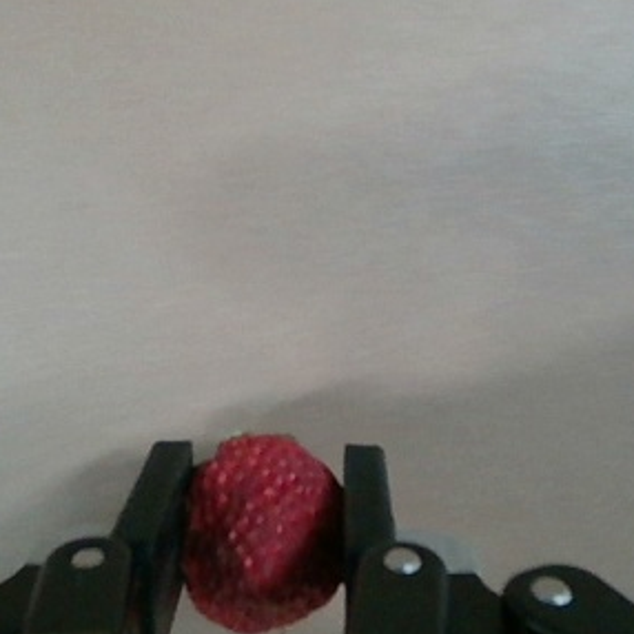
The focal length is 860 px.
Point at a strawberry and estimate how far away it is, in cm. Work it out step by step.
Pixel: (260, 559)
Edge pixels: (261, 435), (261, 630)
Apparent size = 630 − 435 = 195 px
Real size ≈ 3.1 cm
Depth = focal length × real size ÷ apparent size = 860 × 3.1 ÷ 195 = 13.7 cm
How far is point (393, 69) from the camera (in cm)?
19.3
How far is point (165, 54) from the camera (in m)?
0.187
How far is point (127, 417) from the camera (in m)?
0.179
